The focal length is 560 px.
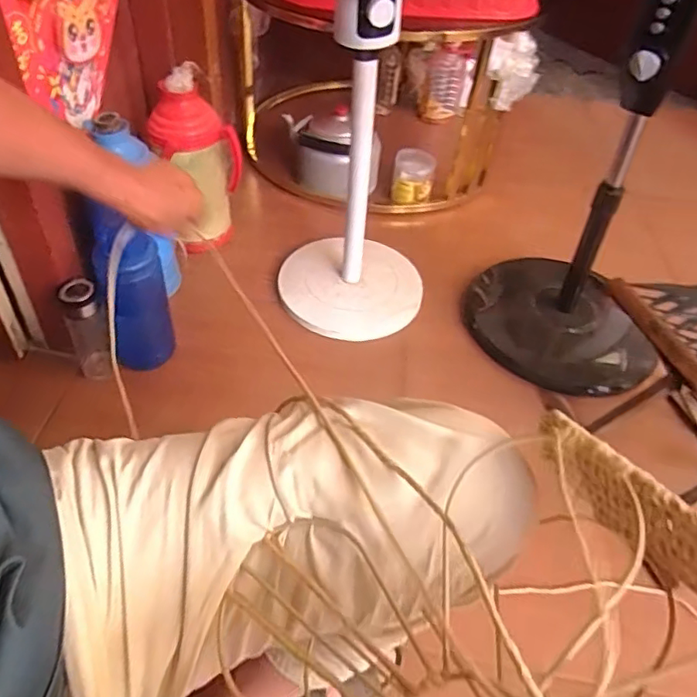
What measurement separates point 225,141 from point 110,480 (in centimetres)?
83.7

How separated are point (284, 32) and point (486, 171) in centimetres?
68.0

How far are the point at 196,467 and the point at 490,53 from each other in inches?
42.42

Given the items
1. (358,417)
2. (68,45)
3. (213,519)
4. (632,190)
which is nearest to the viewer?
(213,519)

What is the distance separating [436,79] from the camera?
5.563ft

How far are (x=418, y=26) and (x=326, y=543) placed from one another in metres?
1.033

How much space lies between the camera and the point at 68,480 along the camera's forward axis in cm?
40.7

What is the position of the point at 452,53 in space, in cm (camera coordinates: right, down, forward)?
(31.4, -89.4, 162.2)

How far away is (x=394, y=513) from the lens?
0.398 m

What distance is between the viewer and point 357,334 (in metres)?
1.097

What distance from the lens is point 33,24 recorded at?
771mm

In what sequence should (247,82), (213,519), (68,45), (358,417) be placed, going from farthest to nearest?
1. (247,82)
2. (68,45)
3. (358,417)
4. (213,519)

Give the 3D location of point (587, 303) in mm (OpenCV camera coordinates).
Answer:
(478, -98, 1167)

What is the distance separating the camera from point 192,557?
39.0 centimetres

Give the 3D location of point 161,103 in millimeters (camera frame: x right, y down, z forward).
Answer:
(-361, -472, 1009)

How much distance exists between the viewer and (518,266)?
1250mm

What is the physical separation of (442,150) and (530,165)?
260 mm

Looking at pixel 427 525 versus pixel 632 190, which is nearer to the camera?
pixel 427 525

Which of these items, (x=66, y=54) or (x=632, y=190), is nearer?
(x=66, y=54)

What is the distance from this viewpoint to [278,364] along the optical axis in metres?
1.079

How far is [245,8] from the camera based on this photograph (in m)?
1.221

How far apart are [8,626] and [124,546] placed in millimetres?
101
